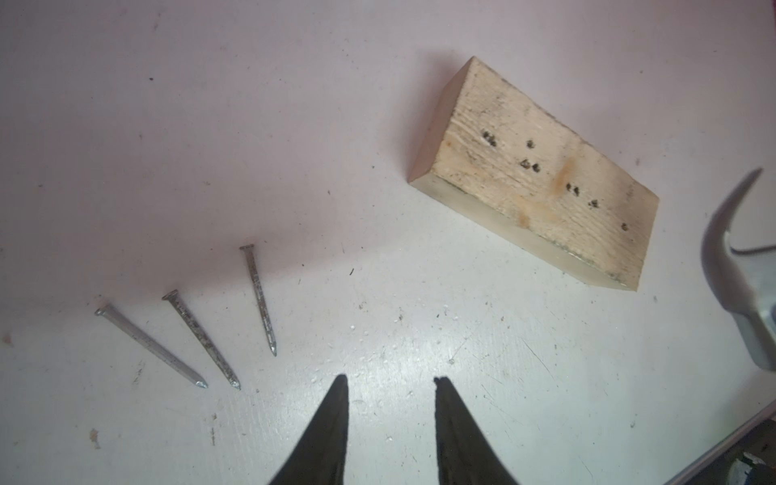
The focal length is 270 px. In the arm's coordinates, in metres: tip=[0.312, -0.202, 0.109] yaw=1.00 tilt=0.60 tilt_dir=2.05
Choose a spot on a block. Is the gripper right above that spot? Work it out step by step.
Block: at (538, 180)
Spot straight below the gripper: (343, 323)
Gap right in the picture ≈ 0.127 m
Gap up in the picture ≈ 0.092 m
Picture right, in the arm's axes = (cos(yaw), sin(yaw)) = (cos(1.00), sin(1.00)) = (0.540, 0.841)
Picture up, in the arm's axes = (-sin(yaw), cos(yaw)) = (-0.841, 0.540)
Move = gap right * picture right + gap up * picture up = 0.127 * (0.540, 0.841) + 0.092 * (-0.841, 0.540) = (-0.009, 0.156) m
New position = tip + move = (0.312, -0.202) + (-0.009, 0.156) = (0.303, -0.046) m
Distance to move = sqrt((-0.009)^2 + 0.156^2) = 0.156 m
Lined up (within 0.02 m)? 0.156 >= 0.02, so no
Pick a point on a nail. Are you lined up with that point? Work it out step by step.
Nail: at (260, 297)
Spot straight below the gripper: (343, 323)
Gap right in the picture ≈ -0.052 m
Gap up in the picture ≈ 0.020 m
Picture right, in the arm's axes = (cos(yaw), sin(yaw)) = (cos(1.00), sin(1.00)) = (0.540, 0.841)
Picture up, in the arm's axes = (-sin(yaw), cos(yaw)) = (-0.841, 0.540)
Move = gap right * picture right + gap up * picture up = -0.052 * (0.540, 0.841) + 0.020 * (-0.841, 0.540) = (-0.045, -0.033) m
New position = tip + move = (0.312, -0.202) + (-0.045, -0.033) = (0.267, -0.235) m
Distance to move = sqrt((-0.045)^2 + (-0.033)^2) = 0.056 m
Lined up (within 0.02 m)? 0.056 >= 0.02, so no
